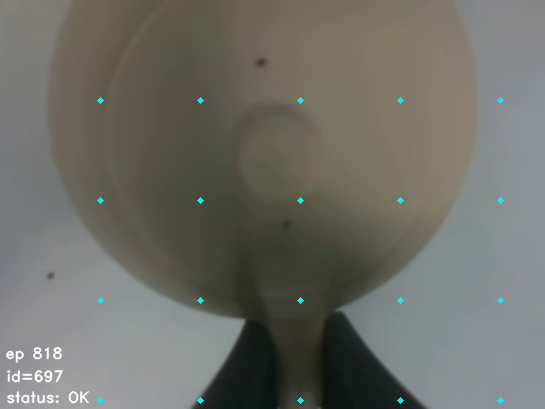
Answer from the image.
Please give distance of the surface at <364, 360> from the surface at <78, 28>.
Approximately 0.12 metres.
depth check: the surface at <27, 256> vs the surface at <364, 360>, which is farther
The surface at <27, 256>.
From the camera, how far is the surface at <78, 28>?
Approximately 0.15 metres.
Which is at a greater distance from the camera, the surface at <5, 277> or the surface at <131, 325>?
The surface at <131, 325>.
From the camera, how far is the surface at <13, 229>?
Approximately 0.17 metres.
